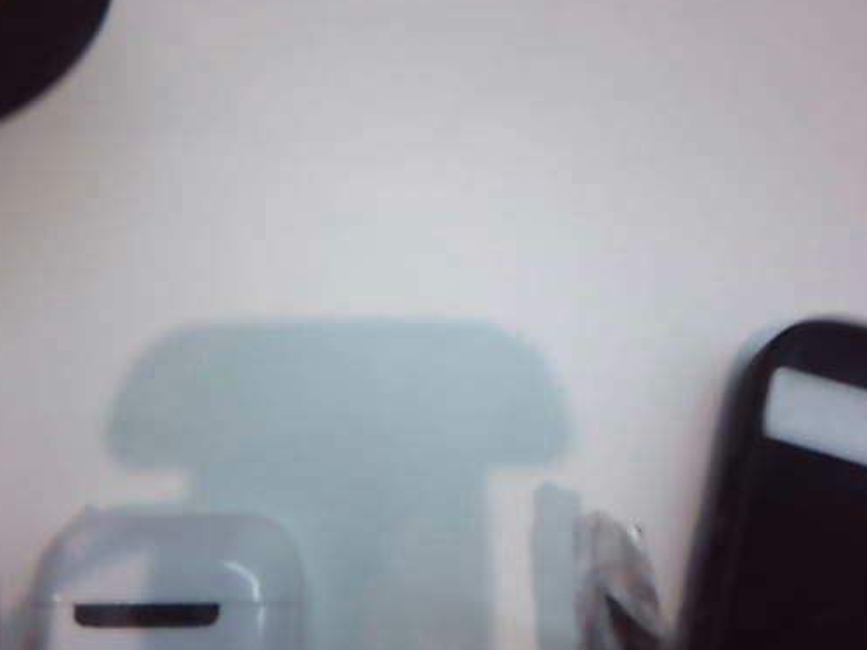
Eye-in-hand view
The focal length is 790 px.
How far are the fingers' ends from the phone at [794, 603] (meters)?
~0.079 m

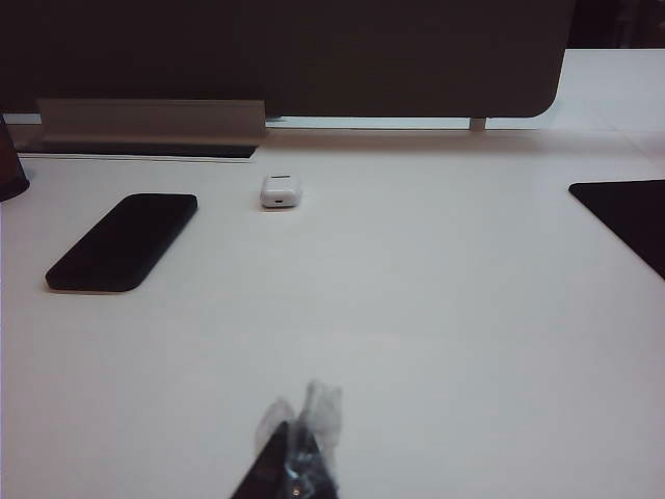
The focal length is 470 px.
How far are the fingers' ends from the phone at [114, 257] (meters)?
~0.375 m

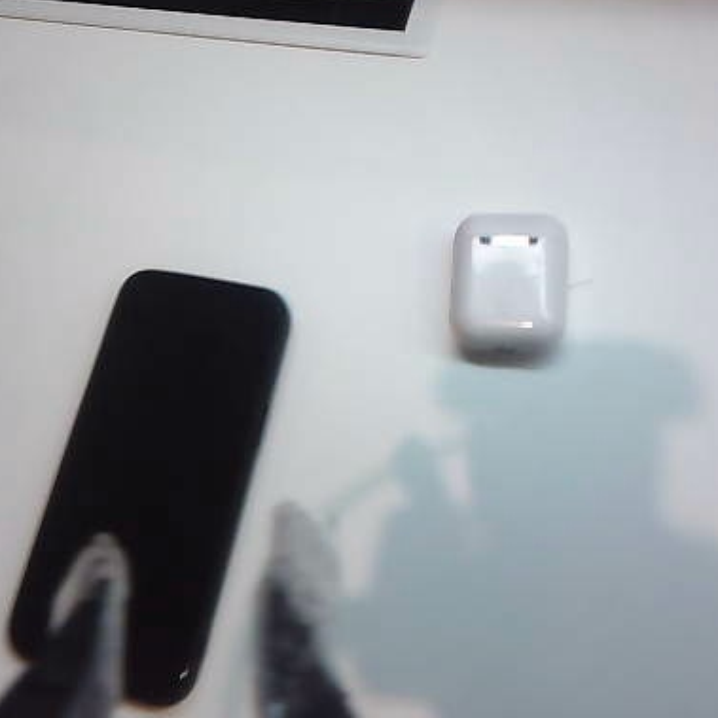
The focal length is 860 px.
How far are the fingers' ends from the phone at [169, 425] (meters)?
~0.265 m

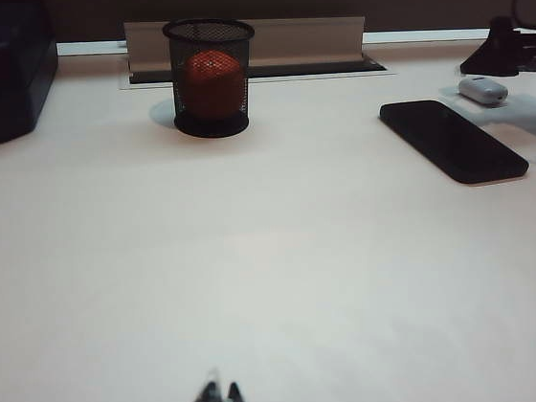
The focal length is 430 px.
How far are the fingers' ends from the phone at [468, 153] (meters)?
~0.408 m

